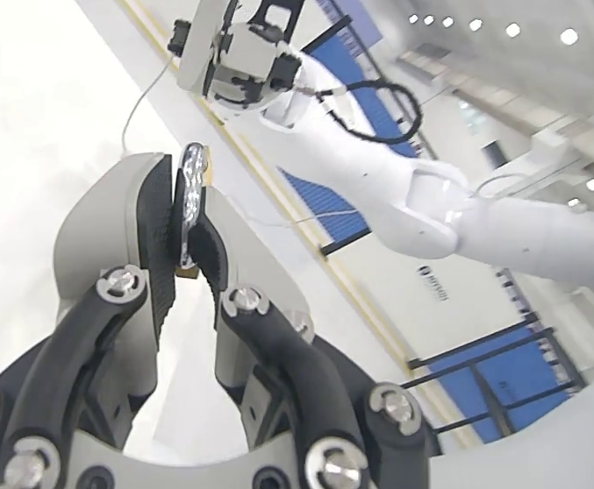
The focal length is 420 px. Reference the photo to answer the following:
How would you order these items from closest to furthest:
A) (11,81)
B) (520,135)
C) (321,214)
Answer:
(11,81) → (321,214) → (520,135)

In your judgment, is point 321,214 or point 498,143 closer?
point 321,214

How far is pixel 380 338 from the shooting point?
12.800ft

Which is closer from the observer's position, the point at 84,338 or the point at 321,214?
the point at 84,338

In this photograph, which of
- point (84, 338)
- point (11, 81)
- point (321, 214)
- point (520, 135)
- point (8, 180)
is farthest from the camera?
point (520, 135)

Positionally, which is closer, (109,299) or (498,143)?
(109,299)

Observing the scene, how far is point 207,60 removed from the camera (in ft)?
0.726

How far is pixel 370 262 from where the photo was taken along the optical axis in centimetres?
375.7

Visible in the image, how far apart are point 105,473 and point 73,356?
0.020 m

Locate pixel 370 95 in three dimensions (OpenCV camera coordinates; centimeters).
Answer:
(50.6, -101.8, 297.5)

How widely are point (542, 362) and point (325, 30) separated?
3.167 meters

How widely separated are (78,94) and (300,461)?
1.777 ft

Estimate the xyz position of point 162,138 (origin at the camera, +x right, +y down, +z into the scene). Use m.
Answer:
(-0.213, -0.171, 0.647)

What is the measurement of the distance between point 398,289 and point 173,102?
244.7cm

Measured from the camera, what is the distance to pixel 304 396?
76mm

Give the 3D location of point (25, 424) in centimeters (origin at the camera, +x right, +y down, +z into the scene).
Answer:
(-4.1, 2.8, 5.9)

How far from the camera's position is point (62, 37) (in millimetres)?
500

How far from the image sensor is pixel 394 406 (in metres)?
0.081

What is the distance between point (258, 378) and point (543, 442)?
0.448 m

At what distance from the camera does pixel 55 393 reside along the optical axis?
64mm

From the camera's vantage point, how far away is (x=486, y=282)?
380.6 cm

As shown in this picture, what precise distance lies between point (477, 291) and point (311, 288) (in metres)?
1.556

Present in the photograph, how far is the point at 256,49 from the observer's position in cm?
23.3
